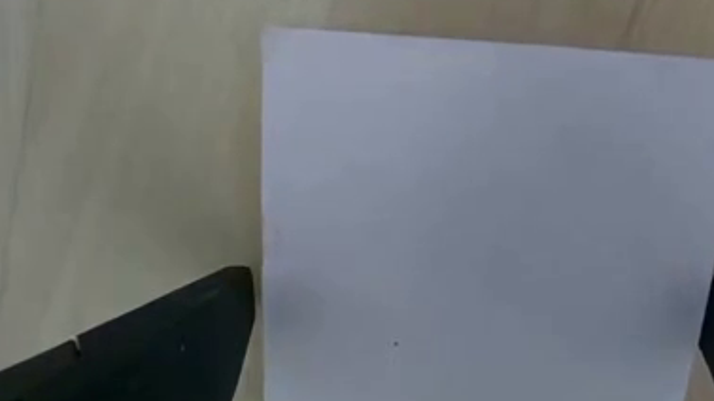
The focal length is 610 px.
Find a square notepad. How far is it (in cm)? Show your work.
Position in the image: (493, 246)
Edge pixels: (263, 242), (710, 275)
Size in the image = sqrt((710 - 263)^2 + (275 - 242)^2) = 448 px
Actual size: about 7.7 cm
Depth = focal length * actual size / size in the image = 610 * 7.7 / 448 = 10.5 cm
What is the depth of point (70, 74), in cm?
10.6
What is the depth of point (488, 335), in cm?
11.0
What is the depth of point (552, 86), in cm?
9.7
